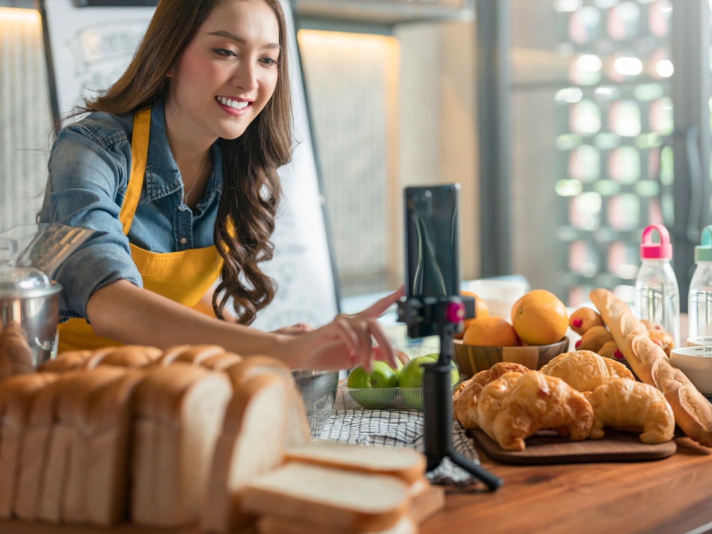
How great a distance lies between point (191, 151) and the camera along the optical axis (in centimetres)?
174

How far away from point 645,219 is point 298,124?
1.96 m

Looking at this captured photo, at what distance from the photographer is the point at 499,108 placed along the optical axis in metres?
4.68

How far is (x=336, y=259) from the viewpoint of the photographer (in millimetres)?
4402

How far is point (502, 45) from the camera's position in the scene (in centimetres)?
462

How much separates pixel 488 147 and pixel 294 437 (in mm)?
4018

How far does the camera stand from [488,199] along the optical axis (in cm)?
479

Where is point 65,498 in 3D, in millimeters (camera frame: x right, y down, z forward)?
(-304, 242, 832)

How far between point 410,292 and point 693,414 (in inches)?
19.2

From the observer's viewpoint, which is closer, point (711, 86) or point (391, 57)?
point (711, 86)

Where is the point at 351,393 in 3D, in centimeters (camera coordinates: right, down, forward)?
(-1, 22, 135)

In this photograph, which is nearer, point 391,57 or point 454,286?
point 454,286

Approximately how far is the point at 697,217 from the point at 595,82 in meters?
0.98

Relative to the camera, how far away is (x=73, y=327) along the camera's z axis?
1.64 metres

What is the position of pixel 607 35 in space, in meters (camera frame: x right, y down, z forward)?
(1.32, -1.22, 4.20)

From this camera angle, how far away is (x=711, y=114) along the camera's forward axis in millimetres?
3747

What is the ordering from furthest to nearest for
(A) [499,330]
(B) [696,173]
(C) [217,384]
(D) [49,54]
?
(B) [696,173] > (D) [49,54] > (A) [499,330] > (C) [217,384]

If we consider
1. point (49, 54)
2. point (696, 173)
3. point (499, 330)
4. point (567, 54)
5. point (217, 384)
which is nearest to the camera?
point (217, 384)

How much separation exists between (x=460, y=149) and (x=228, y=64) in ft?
11.2

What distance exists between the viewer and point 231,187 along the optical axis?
184 centimetres

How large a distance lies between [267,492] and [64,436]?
0.23 m

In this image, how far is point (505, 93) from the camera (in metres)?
4.67
